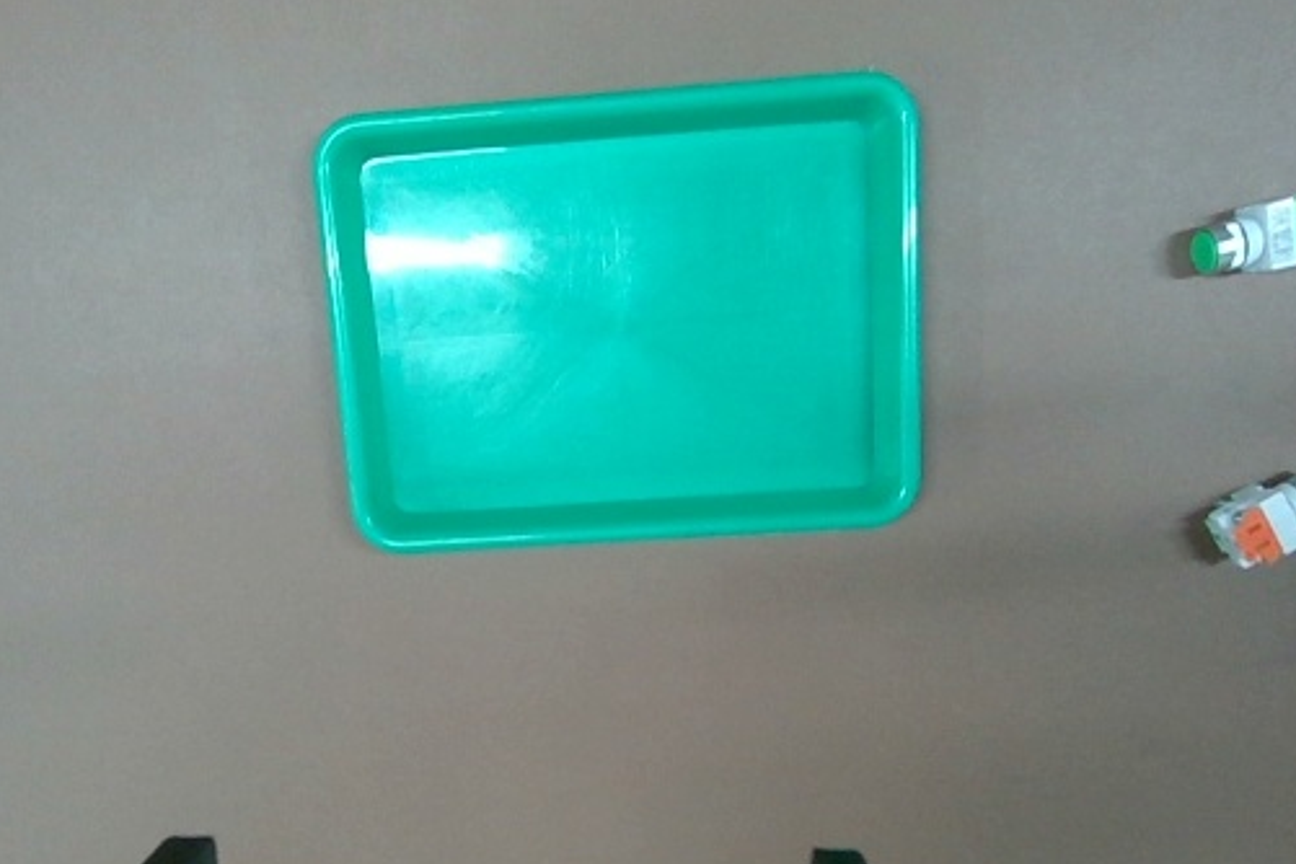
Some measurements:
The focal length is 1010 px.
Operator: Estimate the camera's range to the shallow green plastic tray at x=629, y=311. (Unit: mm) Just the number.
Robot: 593
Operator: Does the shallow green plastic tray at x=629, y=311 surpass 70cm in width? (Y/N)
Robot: N.
